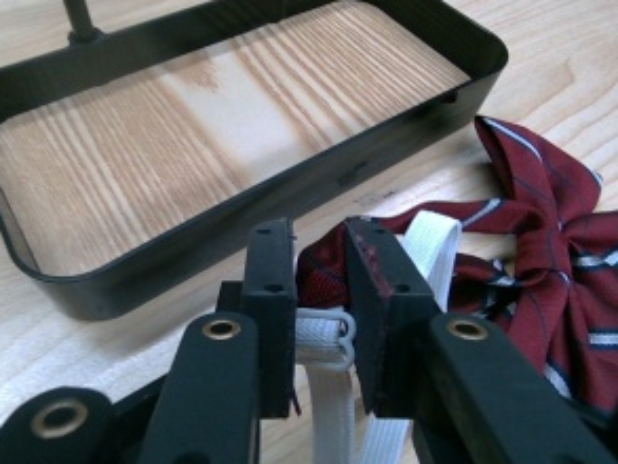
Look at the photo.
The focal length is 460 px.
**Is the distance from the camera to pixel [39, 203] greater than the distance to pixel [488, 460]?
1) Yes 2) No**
1

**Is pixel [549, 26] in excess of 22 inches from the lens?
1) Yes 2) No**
2

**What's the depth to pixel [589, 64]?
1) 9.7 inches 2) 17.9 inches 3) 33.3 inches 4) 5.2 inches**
1

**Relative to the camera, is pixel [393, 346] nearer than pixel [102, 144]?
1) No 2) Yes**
2

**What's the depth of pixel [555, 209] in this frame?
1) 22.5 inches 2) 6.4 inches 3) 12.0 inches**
2

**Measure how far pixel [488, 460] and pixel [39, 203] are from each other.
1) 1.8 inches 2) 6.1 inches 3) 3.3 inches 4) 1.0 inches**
2

